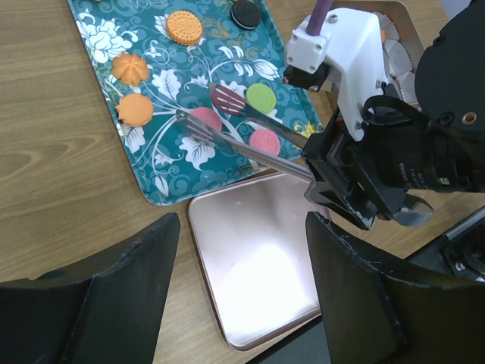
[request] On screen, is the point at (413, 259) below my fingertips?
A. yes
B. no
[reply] A.
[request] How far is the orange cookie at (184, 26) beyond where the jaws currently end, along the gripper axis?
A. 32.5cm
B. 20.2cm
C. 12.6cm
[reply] A.
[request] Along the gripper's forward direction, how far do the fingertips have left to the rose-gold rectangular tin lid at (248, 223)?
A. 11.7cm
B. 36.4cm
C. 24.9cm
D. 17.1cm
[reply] A.
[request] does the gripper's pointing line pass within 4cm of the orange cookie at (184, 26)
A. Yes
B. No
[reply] B.
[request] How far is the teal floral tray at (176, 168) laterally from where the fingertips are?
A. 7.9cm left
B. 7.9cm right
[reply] A.
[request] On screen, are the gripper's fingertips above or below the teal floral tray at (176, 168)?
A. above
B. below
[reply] B.
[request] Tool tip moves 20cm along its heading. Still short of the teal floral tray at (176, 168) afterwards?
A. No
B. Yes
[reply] A.
